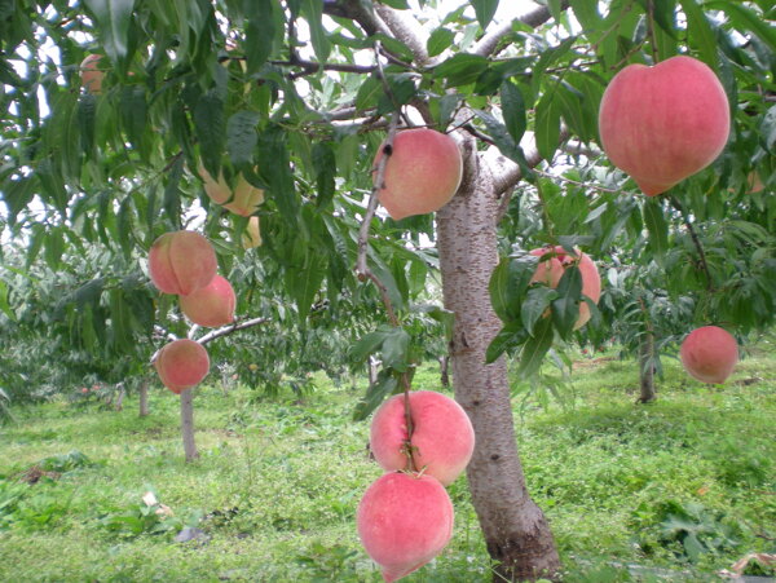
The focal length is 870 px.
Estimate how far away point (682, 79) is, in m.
0.88
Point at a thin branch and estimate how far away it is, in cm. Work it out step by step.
Location: (369, 217)
Opposite edges: (392, 323), (395, 114)
Span in the image = sqrt((395 - 392)^2 + (323 - 114)^2) = 209 px
Actual span ≈ 19.5 cm
Distance = focal length * actual span / span in the image = 870 * 19.5 / 209 = 81.2 cm
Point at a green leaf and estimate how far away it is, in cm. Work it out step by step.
Location: (278, 172)
Opposite edges: (268, 128), (291, 226)
Span in the image = sqrt((291 - 268)^2 + (226 - 128)^2) = 101 px
Actual span ≈ 11.6 cm
Distance = focal length * actual span / span in the image = 870 * 11.6 / 101 = 99.9 cm
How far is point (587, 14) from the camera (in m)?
0.95
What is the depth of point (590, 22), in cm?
95.4
